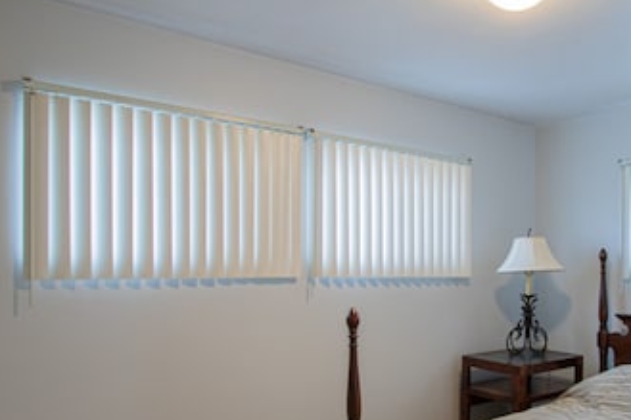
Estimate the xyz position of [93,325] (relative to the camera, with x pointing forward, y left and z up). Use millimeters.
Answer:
(2748, 954, -523)

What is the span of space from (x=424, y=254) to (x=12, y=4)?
7.94 ft

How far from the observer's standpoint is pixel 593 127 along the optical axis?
12.9ft

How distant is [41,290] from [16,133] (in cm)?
65

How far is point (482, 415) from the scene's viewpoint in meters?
3.87

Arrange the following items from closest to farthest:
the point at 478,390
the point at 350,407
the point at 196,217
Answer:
the point at 350,407
the point at 196,217
the point at 478,390

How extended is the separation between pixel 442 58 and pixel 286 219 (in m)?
1.21

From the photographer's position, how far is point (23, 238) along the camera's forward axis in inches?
104

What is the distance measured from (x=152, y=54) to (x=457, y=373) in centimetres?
263

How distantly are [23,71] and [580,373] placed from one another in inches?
137

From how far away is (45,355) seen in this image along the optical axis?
2.65m

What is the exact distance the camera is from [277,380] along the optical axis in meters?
3.14

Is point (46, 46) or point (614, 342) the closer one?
point (46, 46)

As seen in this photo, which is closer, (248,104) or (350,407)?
(350,407)

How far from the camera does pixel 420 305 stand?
3.68m

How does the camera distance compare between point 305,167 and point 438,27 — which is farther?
point 305,167

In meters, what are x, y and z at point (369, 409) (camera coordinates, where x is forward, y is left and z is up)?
(3.39, -0.33, -1.21)

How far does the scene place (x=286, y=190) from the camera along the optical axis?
3251 millimetres

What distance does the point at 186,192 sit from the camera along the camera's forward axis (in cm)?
299

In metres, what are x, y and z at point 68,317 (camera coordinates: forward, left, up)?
(2.71, 1.04, -0.48)

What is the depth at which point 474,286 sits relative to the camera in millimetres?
3959

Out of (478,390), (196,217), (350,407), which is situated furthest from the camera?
(478,390)

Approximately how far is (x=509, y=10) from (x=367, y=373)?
7.01 feet
